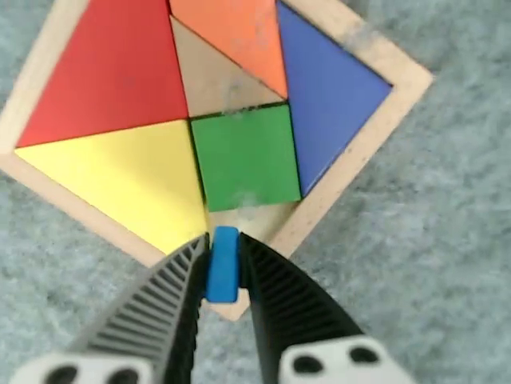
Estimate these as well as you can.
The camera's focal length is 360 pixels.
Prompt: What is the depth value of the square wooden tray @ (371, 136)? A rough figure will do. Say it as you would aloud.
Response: One hundred thirty millimetres.

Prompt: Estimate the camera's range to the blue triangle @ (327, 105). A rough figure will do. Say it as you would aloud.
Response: One hundred twenty-seven millimetres.

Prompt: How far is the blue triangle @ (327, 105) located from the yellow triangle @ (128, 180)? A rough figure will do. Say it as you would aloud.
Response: Seventy-nine millimetres.

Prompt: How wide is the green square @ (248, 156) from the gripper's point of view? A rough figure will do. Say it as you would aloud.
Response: Thirty-six millimetres.

